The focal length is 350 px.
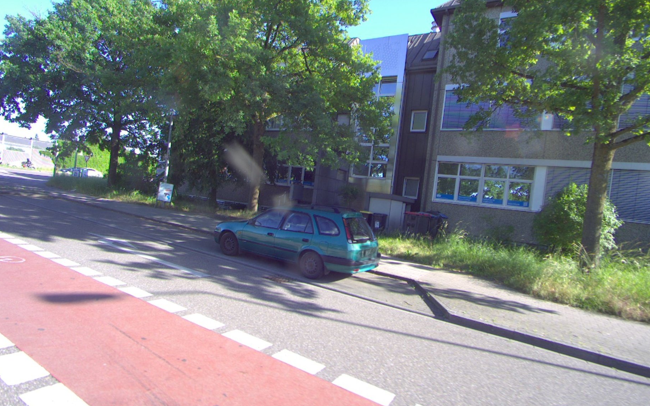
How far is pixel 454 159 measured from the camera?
18855mm

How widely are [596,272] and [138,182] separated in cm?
2419

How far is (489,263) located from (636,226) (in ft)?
33.2

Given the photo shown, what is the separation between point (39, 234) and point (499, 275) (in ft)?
37.4

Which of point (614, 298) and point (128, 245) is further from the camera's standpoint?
point (128, 245)

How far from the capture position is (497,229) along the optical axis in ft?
49.6

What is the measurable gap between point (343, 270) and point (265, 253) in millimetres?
2020

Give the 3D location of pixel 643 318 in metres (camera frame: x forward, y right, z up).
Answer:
(6.75, 6.12, -2.14)

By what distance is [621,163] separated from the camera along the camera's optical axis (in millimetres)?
15266

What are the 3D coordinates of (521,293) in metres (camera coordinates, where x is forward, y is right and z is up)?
(7.95, 4.44, -1.97)

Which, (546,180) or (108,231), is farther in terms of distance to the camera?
(546,180)

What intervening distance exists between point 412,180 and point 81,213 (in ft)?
53.2

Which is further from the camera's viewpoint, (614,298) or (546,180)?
(546,180)

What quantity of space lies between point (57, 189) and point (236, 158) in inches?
467

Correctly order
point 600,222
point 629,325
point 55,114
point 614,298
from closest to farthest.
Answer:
point 629,325, point 614,298, point 600,222, point 55,114

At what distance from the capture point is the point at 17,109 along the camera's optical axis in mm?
19934

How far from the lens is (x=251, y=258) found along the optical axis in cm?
862

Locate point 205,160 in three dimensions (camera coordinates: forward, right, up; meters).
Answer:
(19.19, -6.52, 2.21)

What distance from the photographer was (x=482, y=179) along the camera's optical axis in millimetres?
18218

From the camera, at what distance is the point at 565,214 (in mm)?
11143

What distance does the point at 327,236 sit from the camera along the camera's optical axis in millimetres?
7166

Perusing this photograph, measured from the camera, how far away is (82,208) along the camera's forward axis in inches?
578

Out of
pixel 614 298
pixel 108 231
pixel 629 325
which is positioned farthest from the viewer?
pixel 108 231
